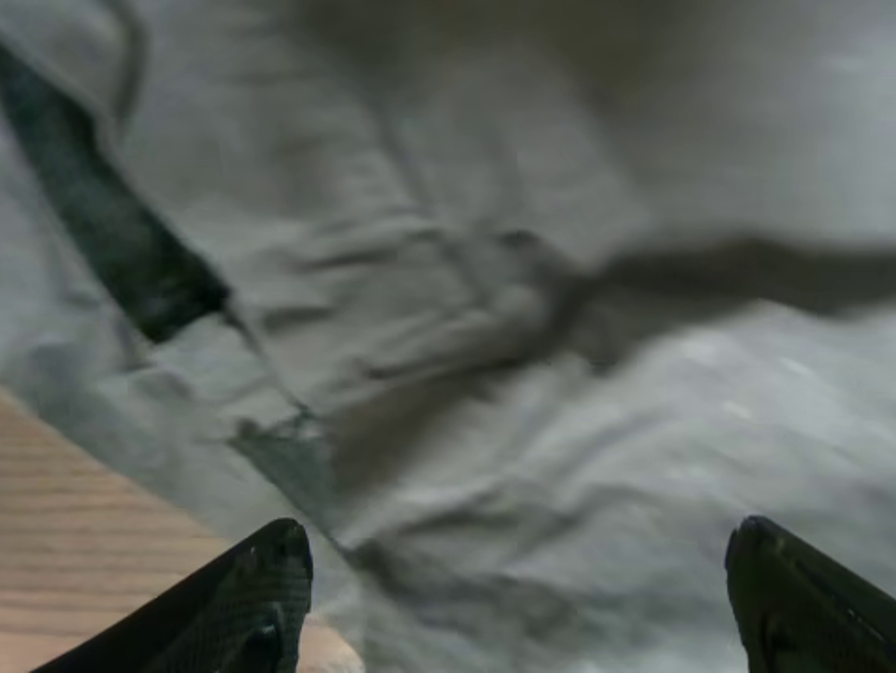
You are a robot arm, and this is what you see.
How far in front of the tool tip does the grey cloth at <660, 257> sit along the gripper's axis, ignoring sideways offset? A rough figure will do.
72 mm in the pointing direction.

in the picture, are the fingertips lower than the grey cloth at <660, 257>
Yes.

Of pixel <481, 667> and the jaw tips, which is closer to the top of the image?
The jaw tips are nearer the top of the image than pixel <481, 667>.

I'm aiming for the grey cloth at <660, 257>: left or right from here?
Should be right.

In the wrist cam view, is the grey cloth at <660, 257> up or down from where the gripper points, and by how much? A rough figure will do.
I'd say 24 mm up.

